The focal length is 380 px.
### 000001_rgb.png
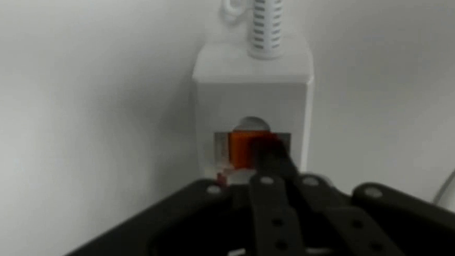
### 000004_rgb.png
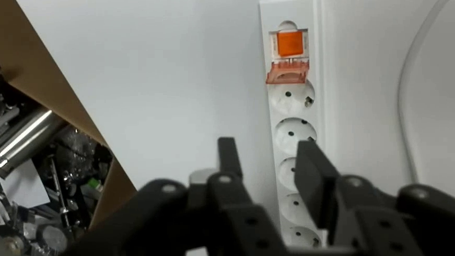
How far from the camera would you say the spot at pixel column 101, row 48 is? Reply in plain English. Close to 434 mm.
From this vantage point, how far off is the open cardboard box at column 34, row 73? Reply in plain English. That's 866 mm.
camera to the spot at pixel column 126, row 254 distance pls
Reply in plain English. About 91 mm.
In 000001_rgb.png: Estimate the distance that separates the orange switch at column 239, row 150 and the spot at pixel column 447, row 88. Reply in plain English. That's roughly 102 mm.
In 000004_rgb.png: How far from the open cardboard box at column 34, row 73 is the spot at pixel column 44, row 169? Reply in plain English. Approximately 274 mm.
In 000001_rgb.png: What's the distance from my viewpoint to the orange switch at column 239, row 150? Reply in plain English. Around 173 mm.
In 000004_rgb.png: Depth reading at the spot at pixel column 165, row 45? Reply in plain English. Estimated at 409 mm.
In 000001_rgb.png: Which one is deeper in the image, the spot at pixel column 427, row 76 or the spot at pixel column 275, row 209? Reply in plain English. It's the spot at pixel column 427, row 76.
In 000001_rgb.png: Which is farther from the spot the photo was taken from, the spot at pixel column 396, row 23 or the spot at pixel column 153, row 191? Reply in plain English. The spot at pixel column 153, row 191 is the more distant one.
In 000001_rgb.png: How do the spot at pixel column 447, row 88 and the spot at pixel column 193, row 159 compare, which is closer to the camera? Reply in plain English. The nearer one is the spot at pixel column 447, row 88.
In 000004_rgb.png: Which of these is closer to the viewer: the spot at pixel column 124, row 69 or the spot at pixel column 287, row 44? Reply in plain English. The spot at pixel column 287, row 44 is closest.
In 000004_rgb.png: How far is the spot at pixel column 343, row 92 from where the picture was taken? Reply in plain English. Roughly 377 mm from the viewpoint.
